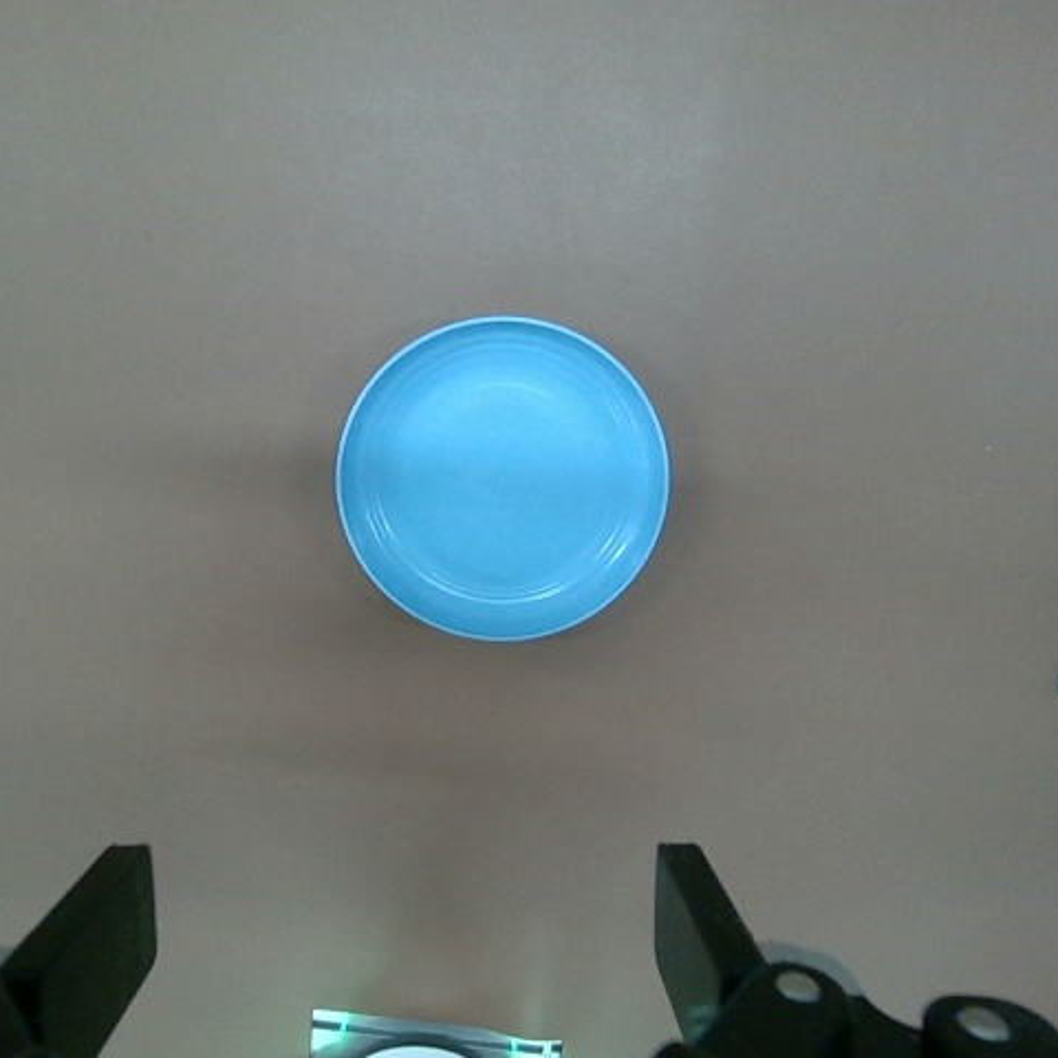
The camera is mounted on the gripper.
[request] Measure the width of the blue plate from the image.
[reply] About 19.7 cm across.
[request] How far does the camera sit from the blue plate?
[reply] It's 52.4 cm away.
